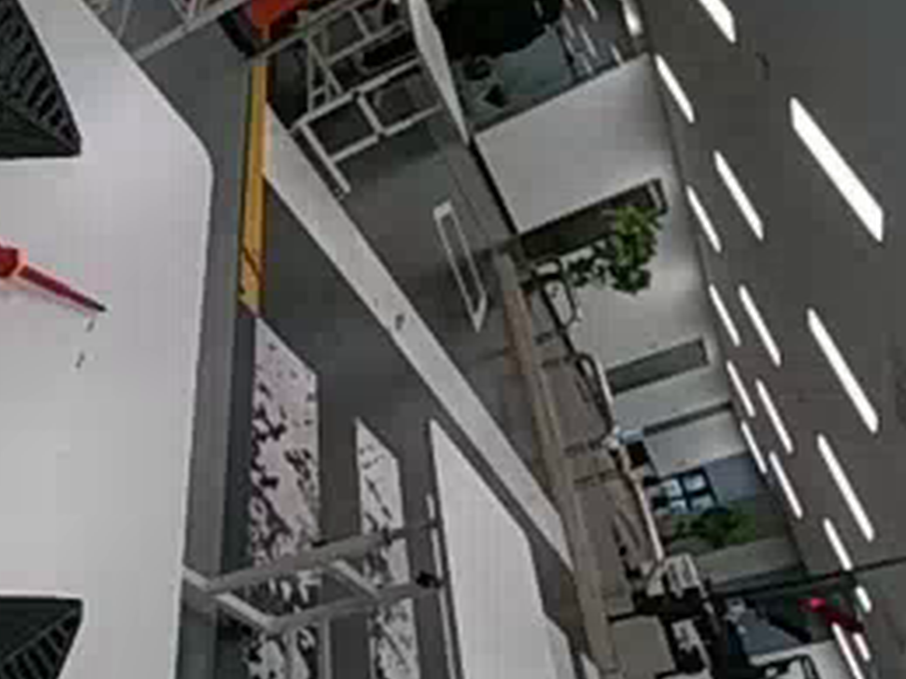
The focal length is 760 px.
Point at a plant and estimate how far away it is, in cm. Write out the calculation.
Position in the image: (613, 260)
Edge pixels: (607, 286), (619, 206)
Span in pixels = √((619 − 607)² + (286 − 206)²) = 81 px
Actual span ≈ 92.0 cm
Distance = focal length × actual span ÷ span in pixels = 760 × 92.0 ÷ 81 = 863.2 cm
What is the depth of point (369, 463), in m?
3.052
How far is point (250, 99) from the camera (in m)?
3.393
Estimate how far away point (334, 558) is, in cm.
160.9
